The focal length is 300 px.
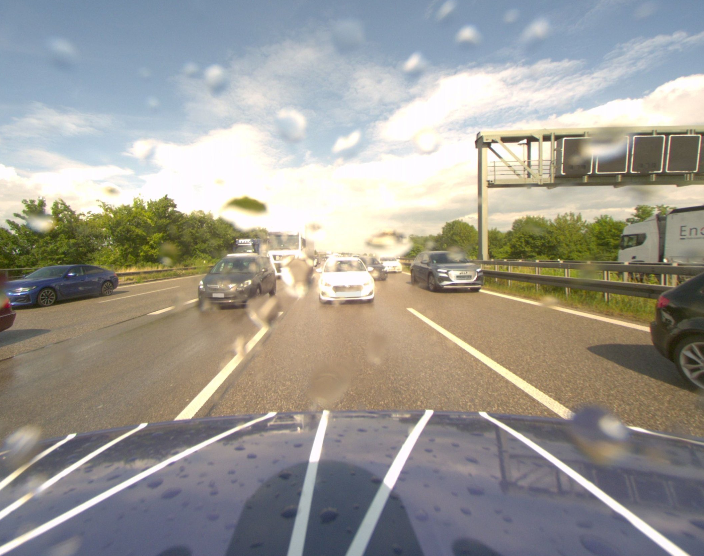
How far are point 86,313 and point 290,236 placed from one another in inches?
515

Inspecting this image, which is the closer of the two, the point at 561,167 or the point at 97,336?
the point at 97,336

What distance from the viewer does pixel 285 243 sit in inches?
889

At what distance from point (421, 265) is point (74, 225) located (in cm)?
2868

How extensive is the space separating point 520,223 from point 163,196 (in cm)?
6087

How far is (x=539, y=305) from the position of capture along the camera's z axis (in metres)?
9.81

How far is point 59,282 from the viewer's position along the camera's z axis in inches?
411

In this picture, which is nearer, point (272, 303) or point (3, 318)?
point (3, 318)

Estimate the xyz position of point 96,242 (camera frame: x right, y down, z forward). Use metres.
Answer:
(-22.22, -3.11, 24.51)

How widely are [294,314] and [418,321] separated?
3.38 metres

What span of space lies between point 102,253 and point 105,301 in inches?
645

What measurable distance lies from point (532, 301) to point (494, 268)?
4587 millimetres

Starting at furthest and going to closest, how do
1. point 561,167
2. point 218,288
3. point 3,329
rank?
point 561,167 → point 218,288 → point 3,329

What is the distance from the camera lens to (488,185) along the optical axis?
1643cm

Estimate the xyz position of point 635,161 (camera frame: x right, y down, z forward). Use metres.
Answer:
(13.82, -5.76, 15.87)

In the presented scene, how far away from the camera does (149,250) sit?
29.4 m

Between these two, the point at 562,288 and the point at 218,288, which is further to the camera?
the point at 562,288

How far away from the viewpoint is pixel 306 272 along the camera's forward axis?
24.4m

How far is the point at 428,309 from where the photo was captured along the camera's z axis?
9.22 metres

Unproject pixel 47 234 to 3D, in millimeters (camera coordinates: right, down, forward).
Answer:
(-23382, -3334, 21273)

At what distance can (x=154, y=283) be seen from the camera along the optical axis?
20.2m

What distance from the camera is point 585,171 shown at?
16.2 meters

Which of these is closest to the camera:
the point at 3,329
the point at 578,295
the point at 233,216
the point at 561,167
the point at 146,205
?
the point at 3,329
